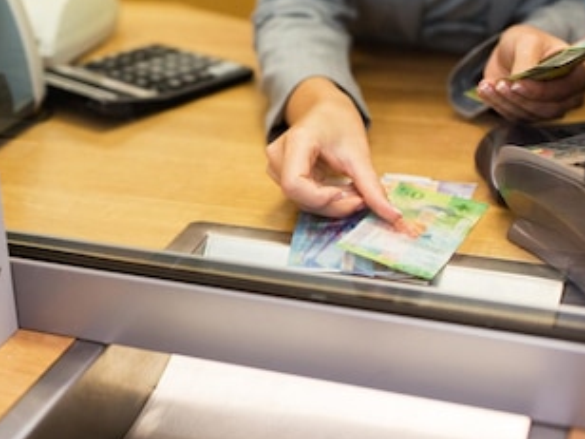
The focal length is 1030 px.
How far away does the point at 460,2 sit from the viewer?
1.07 meters

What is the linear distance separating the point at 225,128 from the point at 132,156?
4.3 inches

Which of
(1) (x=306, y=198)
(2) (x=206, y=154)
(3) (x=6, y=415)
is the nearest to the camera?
(3) (x=6, y=415)

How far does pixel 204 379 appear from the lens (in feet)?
2.63

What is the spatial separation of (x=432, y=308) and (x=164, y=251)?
21 centimetres

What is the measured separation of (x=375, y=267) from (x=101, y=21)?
662 mm

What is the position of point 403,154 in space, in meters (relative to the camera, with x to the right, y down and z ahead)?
(0.10, -0.06, 0.95)

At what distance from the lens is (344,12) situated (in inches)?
46.8

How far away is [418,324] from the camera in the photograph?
0.71 meters

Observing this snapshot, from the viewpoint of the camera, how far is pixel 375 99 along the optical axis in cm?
105

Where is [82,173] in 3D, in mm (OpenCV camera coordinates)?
(-198, -43, 962)

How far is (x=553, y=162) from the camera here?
0.82 metres

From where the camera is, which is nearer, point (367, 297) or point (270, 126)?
point (367, 297)

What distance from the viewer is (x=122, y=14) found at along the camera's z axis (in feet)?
4.40

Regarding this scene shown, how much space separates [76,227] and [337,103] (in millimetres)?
288

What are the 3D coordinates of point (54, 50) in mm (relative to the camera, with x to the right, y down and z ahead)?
(-279, -198, 1190)

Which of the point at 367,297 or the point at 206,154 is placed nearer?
the point at 367,297

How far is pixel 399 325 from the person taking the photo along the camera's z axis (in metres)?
0.71

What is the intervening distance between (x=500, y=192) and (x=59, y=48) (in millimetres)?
584

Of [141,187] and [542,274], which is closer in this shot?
[542,274]

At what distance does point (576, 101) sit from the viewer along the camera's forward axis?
33.7 inches

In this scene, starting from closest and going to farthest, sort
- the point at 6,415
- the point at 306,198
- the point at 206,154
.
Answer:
1. the point at 6,415
2. the point at 306,198
3. the point at 206,154

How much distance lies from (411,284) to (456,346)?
0.21 feet
